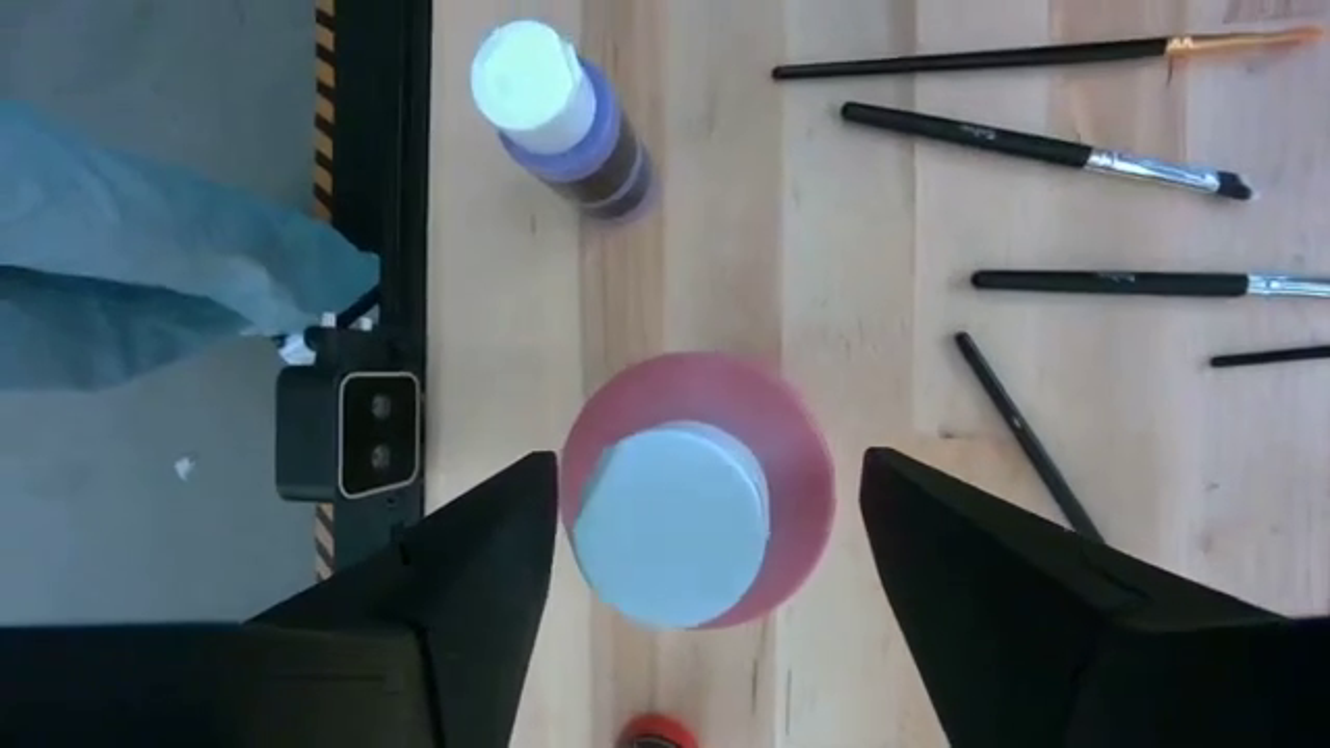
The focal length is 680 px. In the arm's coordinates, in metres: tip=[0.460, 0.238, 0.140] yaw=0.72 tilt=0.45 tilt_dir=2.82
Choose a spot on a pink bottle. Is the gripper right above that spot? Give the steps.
Pink bottle: at (697, 495)
Where the gripper would land: (726, 487)
Error right in the image ≈ -0.001 m
Error up in the image ≈ 0.002 m
Image right, in the arm's axes = (cos(yaw), sin(yaw)) = (cos(0.72), sin(0.72)) = (0.752, 0.659)
Image up, in the arm's axes = (-sin(yaw), cos(yaw)) = (-0.659, 0.752)
Move = error right * image right + error up * image up = -0.001 * (0.752, 0.659) + 0.002 * (-0.659, 0.752) = (-0.002, 0.001) m
New position = tip + move = (0.460, 0.238) + (-0.002, 0.001) = (0.458, 0.239) m
Distance to move = sqrt((-0.002)^2 + 0.001^2) = 0.002 m
Lined up (within 0.02 m)? 0.002 < 0.02, so yes
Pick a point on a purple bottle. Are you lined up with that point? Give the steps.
Purple bottle: at (551, 115)
Where the gripper would land: (726, 487)
Error right in the image ≈ -0.048 m
Error up in the image ≈ 0.082 m
Image right, in the arm's axes = (cos(yaw), sin(yaw)) = (cos(0.72), sin(0.72)) = (0.752, 0.659)
Image up, in the arm's axes = (-sin(yaw), cos(yaw)) = (-0.659, 0.752)
Move = error right * image right + error up * image up = -0.048 * (0.752, 0.659) + 0.082 * (-0.659, 0.752) = (-0.090, 0.030) m
New position = tip + move = (0.460, 0.238) + (-0.090, 0.030) = (0.370, 0.268) m
Distance to move = sqrt((-0.090)^2 + 0.030^2) = 0.095 m
Lined up (within 0.02 m)? 0.095 >= 0.02, so no
